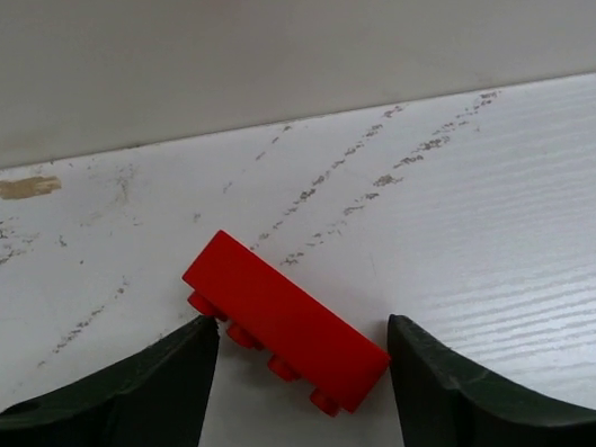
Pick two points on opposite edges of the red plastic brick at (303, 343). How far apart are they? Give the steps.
Real size ≈ 6.7 cm
Endpoints: (193, 261), (368, 391)
Size in the image = sqrt((368 - 193)^2 + (391 - 261)^2) = 218 px
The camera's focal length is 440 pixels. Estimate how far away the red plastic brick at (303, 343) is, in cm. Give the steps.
Distance from the camera = focal length * real size / size in the image = 440 * 6.7 / 218 = 13.5 cm
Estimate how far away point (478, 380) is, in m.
0.09
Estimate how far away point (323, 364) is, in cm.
13.1
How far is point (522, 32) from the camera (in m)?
0.14
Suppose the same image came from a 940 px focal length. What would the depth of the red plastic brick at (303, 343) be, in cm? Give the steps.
Distance from the camera = focal length * real size / size in the image = 940 * 6.7 / 218 = 28.9 cm
